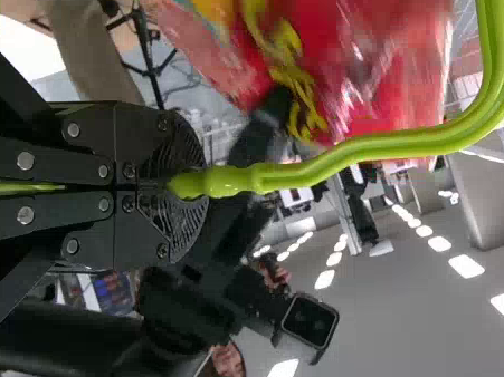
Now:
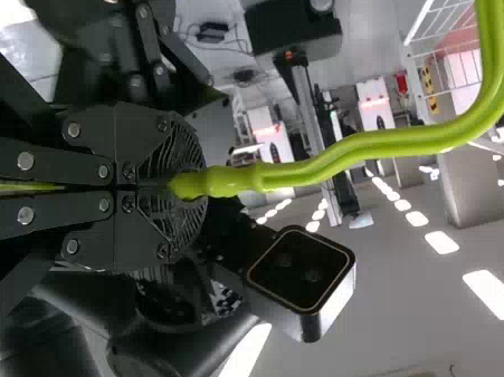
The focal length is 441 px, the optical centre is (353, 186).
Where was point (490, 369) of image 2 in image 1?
out of view
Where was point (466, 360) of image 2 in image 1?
out of view
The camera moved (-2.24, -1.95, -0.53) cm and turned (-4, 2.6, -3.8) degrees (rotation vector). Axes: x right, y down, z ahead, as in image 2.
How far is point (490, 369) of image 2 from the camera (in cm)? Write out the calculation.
Match in image 1: out of view, so can't triangulate
Estimated depth ≈ 286.4 cm
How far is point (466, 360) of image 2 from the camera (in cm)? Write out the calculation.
Match in image 1: out of view, so can't triangulate
Estimated depth ≈ 303.1 cm
